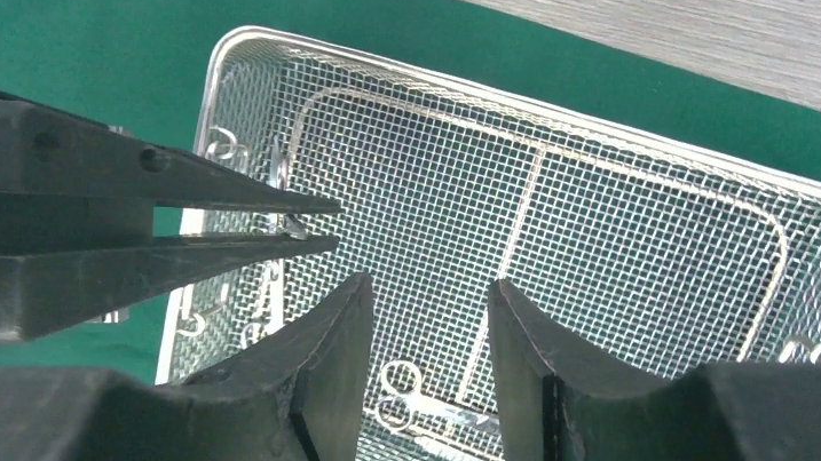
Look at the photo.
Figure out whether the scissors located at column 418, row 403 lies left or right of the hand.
left

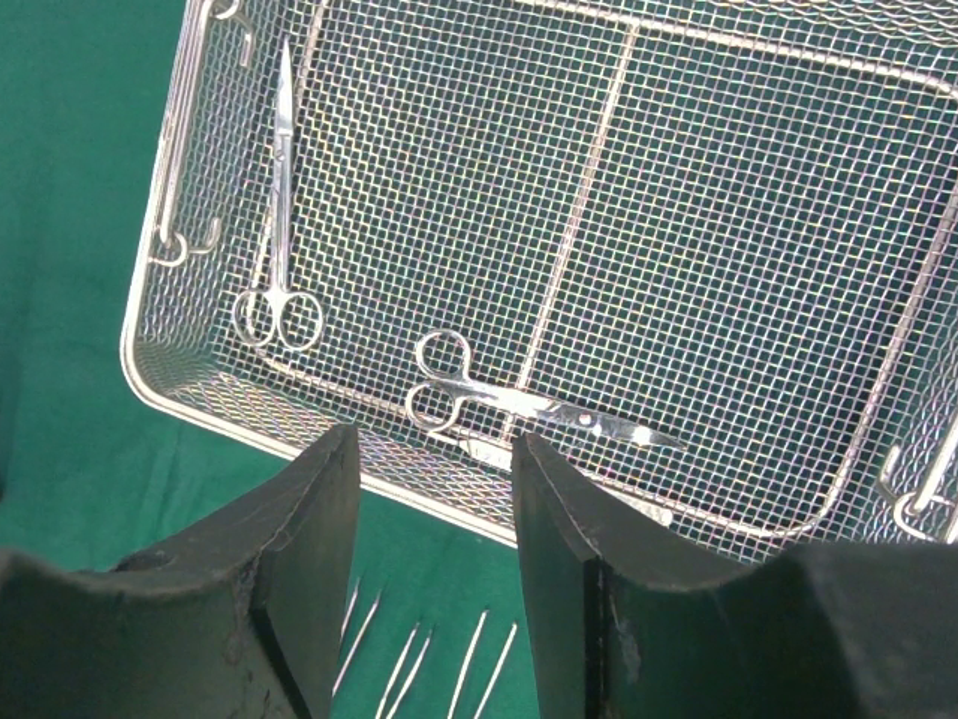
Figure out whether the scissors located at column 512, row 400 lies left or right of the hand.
right

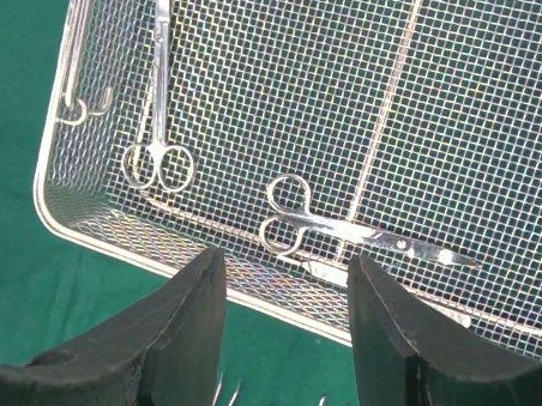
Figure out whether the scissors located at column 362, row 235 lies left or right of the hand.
right

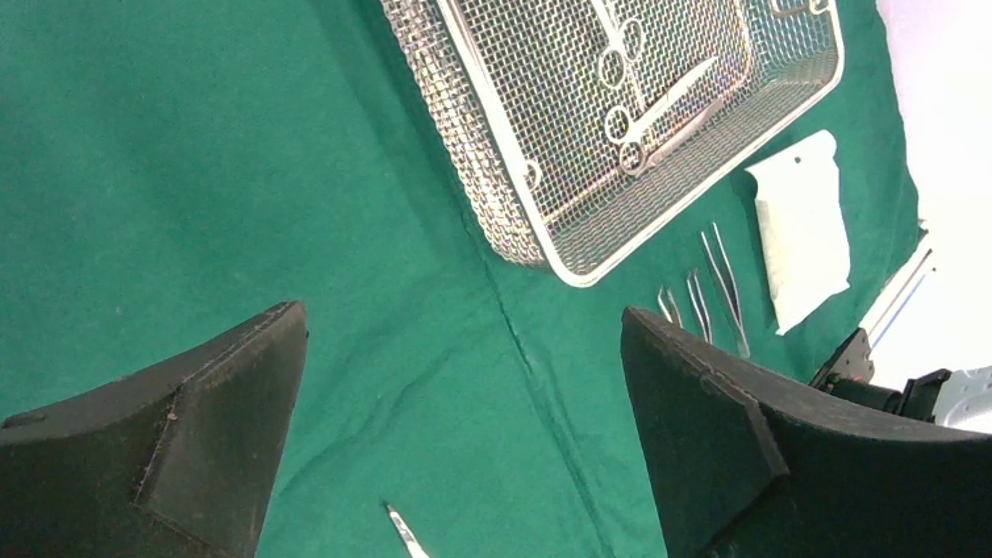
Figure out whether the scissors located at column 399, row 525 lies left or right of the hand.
left

